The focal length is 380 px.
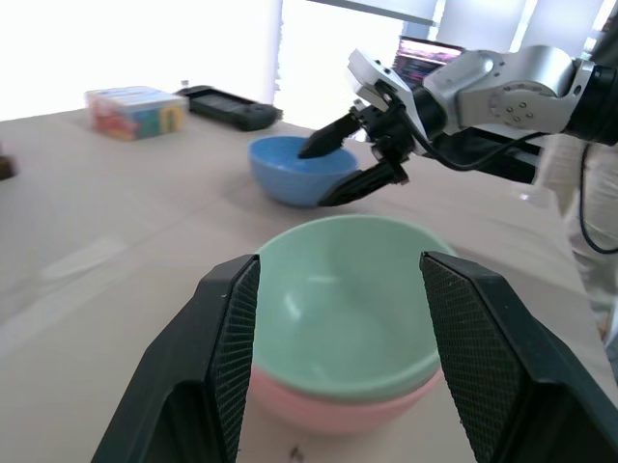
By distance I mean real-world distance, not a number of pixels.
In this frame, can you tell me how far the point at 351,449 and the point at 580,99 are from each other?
0.318 meters

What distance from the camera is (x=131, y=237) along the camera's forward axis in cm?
35.5

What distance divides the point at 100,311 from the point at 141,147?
36.2cm

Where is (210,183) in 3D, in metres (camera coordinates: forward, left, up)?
(0.469, 0.121, 0.062)

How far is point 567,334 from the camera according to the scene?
1.009 feet

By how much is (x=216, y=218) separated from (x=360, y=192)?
150mm

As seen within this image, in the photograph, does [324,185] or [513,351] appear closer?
[513,351]

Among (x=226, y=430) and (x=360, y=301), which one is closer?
(x=226, y=430)

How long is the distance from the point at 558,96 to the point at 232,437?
357 millimetres

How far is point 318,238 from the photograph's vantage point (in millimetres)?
260

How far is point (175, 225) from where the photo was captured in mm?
380

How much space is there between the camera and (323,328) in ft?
0.834

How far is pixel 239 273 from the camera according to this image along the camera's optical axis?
8.5 cm

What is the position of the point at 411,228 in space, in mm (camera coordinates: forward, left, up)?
(242, -64, 4)

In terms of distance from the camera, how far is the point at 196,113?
2.488 ft

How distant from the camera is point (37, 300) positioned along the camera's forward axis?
0.275 metres

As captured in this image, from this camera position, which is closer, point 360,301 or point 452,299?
point 452,299
